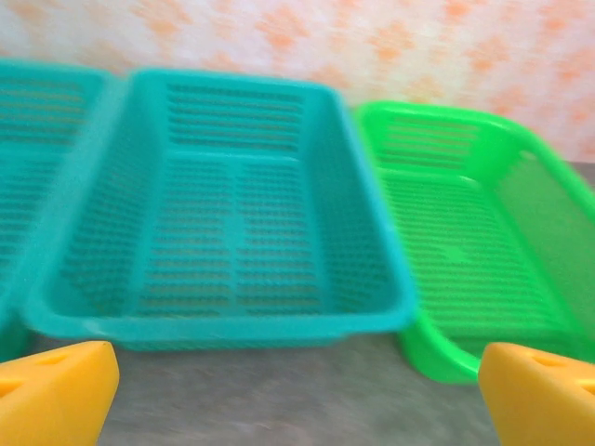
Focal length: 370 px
[INFO] nearest pick (pixel x=416, y=170, pixel x=262, y=360): Pixel x=262, y=360
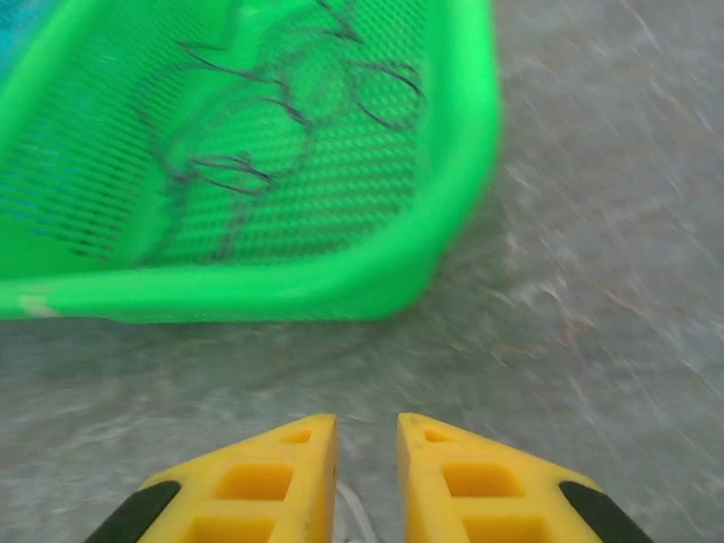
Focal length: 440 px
[INFO] nearest pick (pixel x=258, y=41, pixel x=427, y=347): Pixel x=427, y=347
